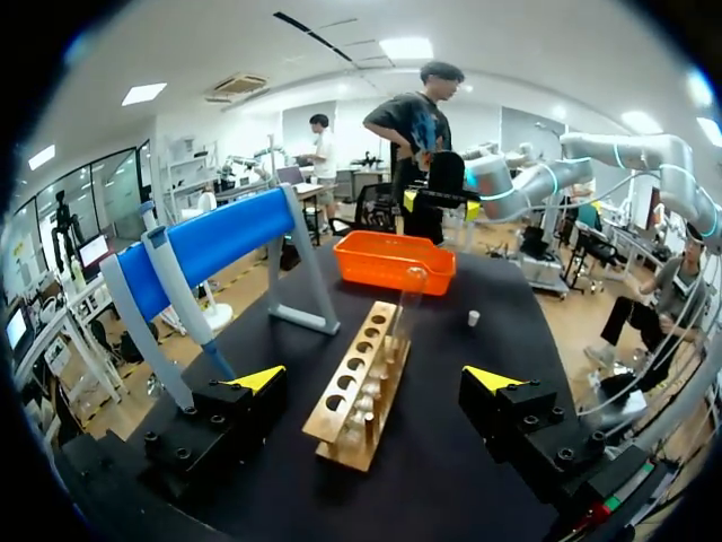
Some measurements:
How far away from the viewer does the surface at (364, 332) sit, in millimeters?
Approx. 331 mm.
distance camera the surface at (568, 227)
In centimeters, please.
Approx. 300 cm.
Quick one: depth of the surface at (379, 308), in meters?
Approx. 0.38 m.
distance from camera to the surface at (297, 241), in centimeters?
Approx. 37 cm.
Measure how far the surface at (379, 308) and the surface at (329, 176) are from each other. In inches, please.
Approx. 110 in.
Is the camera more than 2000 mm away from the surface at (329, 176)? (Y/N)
Y.
